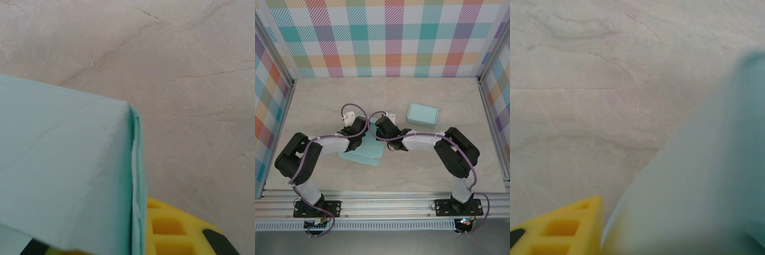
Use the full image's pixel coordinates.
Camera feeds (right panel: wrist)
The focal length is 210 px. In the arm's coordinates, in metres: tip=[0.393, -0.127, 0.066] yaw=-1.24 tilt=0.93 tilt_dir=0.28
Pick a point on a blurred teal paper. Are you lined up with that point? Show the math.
Blurred teal paper: at (711, 175)
Going straight down, the gripper lands at: (620, 216)
Error right in the image ~ 0.064 m
Error up in the image ~ 0.026 m
Image right, in the arm's axes = (cos(yaw), sin(yaw)) = (cos(-1.24), sin(-1.24)) = (0.325, -0.946)
Image up, in the arm's axes = (-sin(yaw), cos(yaw)) = (0.946, 0.325)
Move = error right * image right + error up * image up = 0.064 * (0.325, -0.946) + 0.026 * (0.946, 0.325) = (0.045, -0.052) m
Target = tip + move = (0.393, -0.127) + (0.045, -0.052) = (0.438, -0.179) m
Distance to move = sqrt(0.045**2 + (-0.052)**2) = 0.069 m
Lined up (within 0.02 m)? 0.069 >= 0.02, so no
